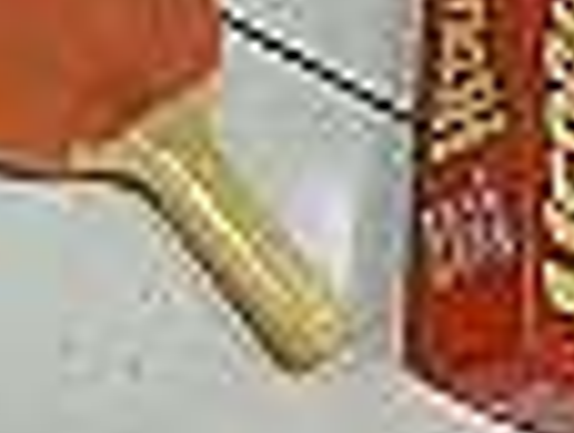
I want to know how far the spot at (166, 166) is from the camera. 30.0cm
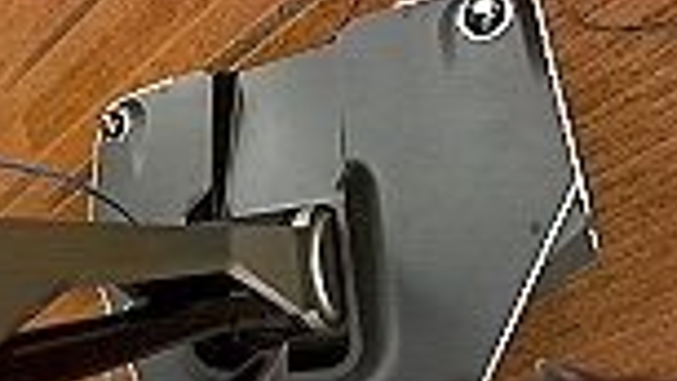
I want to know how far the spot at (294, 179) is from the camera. 49.1cm
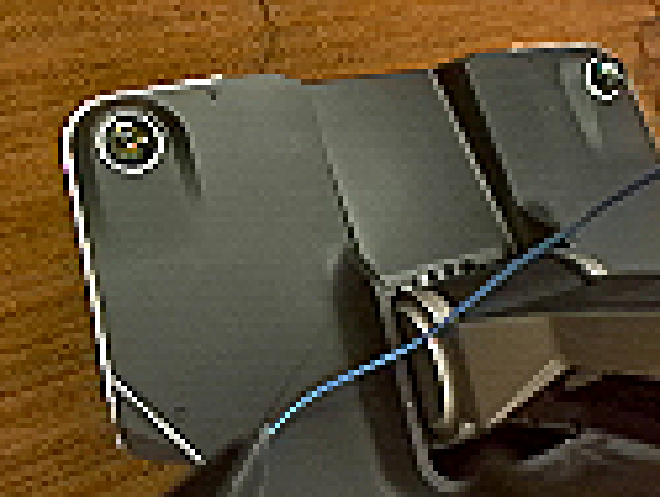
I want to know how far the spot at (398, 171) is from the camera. 51.3cm
